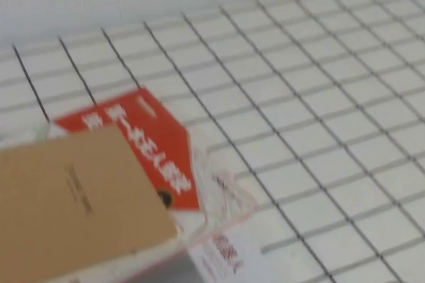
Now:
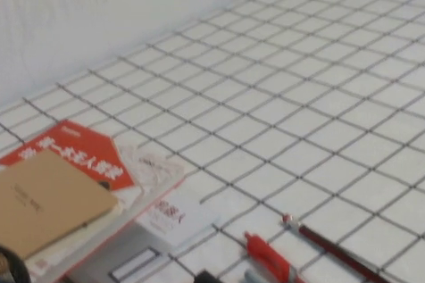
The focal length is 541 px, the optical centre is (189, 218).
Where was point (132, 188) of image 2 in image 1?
[195, 214]
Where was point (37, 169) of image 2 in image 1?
[99, 151]
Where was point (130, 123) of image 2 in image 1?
[212, 111]
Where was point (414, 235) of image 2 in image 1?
out of view
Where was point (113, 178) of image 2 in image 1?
[178, 191]
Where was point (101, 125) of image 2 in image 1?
[180, 101]
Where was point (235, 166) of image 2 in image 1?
[312, 214]
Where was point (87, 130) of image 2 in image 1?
[164, 112]
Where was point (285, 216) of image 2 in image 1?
out of view
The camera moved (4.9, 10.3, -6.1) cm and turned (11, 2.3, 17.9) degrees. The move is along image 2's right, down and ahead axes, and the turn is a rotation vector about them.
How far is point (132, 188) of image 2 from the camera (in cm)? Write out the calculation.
Same point in image 1: (195, 214)
Lens distortion: small
Without the rotation = (195, 214) rotated by (-11, -2.3, -17.9) degrees = (188, 319)
Disparity in y = 319 - 188 = 131 px
Pixels from centre = 319 - 218 = 101 px
Depth = (focal length * move down - pixels from centre * move ahead) / disparity = (541 * 10.3 - 101 * (-6.1)) / 131 = (5572.3 - (-616.1)) / 131 = 6188.4 / 131 = 47.2 cm
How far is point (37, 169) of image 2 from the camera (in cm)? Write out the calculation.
Same point in image 1: (99, 151)
Lens distortion: small
Without the rotation = (99, 151) rotated by (-11, -2.3, -17.9) degrees = (77, 288)
Disparity in y = 288 - 169 = 119 px
Pixels from centre = 288 - 218 = 70 px
Depth = (focal length * move down - pixels from centre * move ahead) / disparity = (541 * 10.3 - 70 * (-6.1)) / 119 = (5572.3 - (-427)) / 119 = 5999.3 / 119 = 50.4 cm
